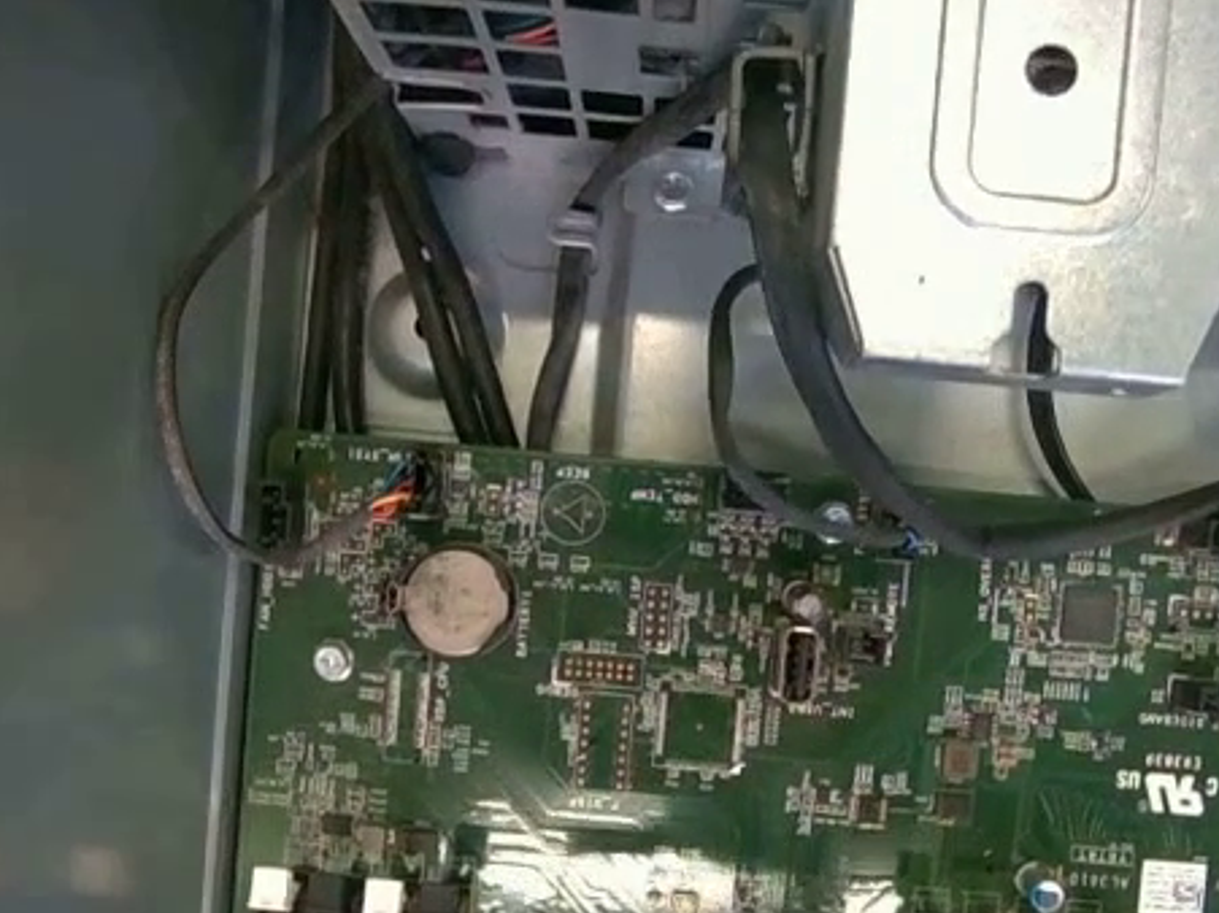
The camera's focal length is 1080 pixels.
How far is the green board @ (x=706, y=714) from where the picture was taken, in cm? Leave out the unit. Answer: 21.0
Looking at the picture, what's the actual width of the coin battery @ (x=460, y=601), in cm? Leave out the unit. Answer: 2.0
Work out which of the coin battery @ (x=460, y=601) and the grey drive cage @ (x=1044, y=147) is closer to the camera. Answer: grey drive cage
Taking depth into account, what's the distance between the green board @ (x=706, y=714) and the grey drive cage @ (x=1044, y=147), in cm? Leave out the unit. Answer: 12.1
